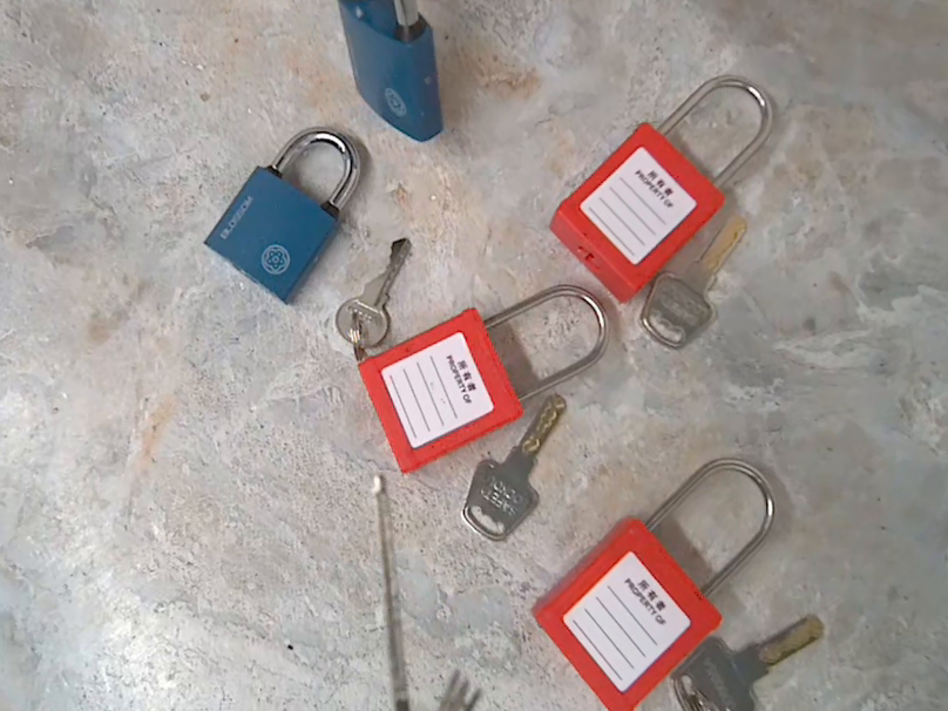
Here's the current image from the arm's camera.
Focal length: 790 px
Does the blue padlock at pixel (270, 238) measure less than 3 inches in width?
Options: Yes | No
Yes
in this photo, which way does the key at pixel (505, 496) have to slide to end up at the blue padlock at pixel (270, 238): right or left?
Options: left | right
left
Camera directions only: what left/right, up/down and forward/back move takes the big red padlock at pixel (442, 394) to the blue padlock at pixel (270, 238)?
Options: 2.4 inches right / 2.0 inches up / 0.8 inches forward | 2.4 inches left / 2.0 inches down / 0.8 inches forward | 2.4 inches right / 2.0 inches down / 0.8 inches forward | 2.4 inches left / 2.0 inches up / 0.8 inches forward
2.4 inches left / 2.0 inches up / 0.8 inches forward
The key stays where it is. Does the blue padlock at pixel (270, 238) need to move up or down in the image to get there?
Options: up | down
down
